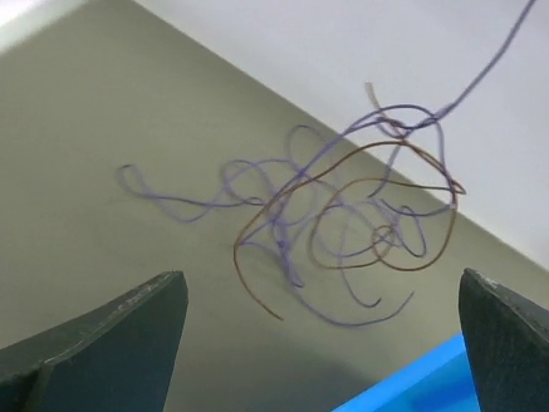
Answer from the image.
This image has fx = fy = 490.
further back: pixel <470, 210> or pixel <126, 82>: Pixel <470, 210>
pixel <305, 177> observed depth: 51 cm
distance from camera to pixel <408, 127>: 56 cm
measured depth of pixel <246, 50>: 59 cm
camera-to-pixel <401, 195> distance: 55 cm
pixel <525, 77> camera distance: 47 cm
